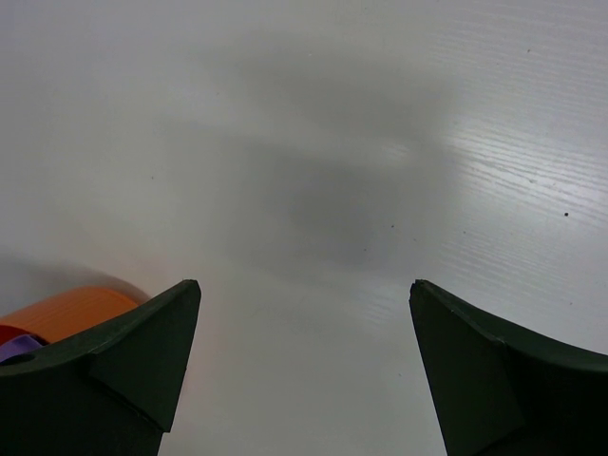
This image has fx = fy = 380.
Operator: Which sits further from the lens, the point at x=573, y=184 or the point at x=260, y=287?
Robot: the point at x=260, y=287
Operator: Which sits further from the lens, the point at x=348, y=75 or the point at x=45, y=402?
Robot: the point at x=348, y=75
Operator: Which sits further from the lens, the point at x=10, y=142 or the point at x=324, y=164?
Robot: the point at x=10, y=142
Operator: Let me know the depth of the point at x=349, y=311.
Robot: around 28.6cm
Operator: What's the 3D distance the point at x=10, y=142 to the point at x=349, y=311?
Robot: around 34.1cm
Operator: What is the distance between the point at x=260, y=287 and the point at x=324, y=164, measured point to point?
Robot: around 11.2cm
